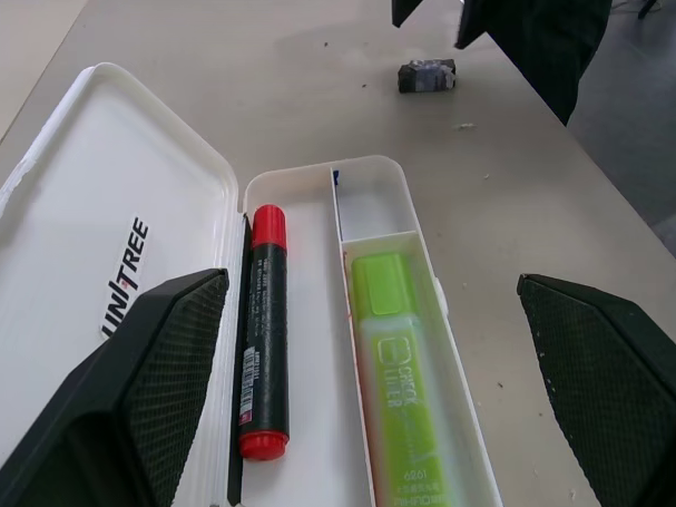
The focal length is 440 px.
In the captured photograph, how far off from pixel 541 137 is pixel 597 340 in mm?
226

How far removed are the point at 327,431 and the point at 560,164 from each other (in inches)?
7.64

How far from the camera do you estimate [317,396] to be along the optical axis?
0.177 metres

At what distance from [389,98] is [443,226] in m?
0.132

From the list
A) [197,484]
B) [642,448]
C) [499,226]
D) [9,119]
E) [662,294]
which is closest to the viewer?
[642,448]

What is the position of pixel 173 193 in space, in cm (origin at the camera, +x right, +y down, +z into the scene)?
(-7.5, -2.7, 20.1)

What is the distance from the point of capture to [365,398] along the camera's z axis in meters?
0.168

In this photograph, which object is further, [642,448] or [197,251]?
[197,251]

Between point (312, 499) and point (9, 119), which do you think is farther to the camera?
point (9, 119)

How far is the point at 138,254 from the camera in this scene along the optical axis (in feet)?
0.550

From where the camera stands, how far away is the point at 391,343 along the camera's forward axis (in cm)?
17.8

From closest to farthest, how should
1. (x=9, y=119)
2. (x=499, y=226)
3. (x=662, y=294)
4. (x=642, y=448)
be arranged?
(x=642, y=448) → (x=662, y=294) → (x=499, y=226) → (x=9, y=119)

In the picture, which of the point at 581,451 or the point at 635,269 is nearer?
the point at 581,451

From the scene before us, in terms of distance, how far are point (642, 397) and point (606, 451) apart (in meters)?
0.013

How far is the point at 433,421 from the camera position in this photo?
0.520 ft

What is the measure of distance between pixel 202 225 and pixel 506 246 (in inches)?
5.83

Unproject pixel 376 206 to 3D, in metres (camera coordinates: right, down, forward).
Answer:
(0.021, -0.025, 0.240)

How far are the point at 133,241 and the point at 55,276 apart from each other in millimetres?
37

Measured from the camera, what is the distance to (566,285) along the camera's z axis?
89mm

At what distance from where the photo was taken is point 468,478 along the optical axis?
150 mm

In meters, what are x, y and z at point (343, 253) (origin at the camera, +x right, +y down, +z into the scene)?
(0.003, 0.000, 0.210)

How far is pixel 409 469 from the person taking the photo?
14.7cm

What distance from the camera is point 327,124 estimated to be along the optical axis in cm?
30.6
